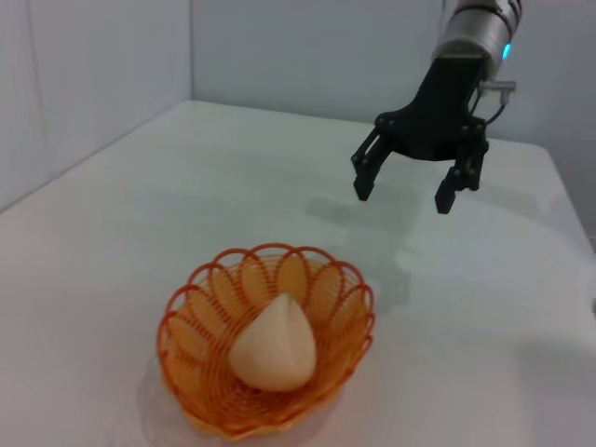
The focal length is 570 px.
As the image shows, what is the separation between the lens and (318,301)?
0.41 m

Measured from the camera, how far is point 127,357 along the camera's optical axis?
1.238 feet

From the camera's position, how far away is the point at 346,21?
80.1 centimetres

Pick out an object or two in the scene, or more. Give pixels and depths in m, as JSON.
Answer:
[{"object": "egg yolk pastry", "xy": [274, 346], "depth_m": 0.327}, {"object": "yellow basket", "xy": [201, 307], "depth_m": 0.371}]

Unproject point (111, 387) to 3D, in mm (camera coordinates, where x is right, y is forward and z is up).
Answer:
(-111, 353, -100)

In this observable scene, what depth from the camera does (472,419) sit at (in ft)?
1.16

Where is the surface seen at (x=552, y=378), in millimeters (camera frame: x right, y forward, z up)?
(178, 391, -104)

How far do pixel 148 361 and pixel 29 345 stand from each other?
0.268 feet

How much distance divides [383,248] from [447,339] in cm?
13.2

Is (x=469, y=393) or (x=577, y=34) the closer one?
(x=469, y=393)

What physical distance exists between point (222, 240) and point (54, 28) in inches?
10.55

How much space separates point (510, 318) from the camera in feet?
1.47

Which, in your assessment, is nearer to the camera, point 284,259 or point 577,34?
point 284,259

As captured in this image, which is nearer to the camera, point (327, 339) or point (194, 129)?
point (327, 339)

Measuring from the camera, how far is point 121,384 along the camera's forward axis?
356mm

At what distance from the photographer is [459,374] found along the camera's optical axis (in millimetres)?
387

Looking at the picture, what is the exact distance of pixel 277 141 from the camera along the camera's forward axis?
2.531ft

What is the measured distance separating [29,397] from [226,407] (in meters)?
0.12
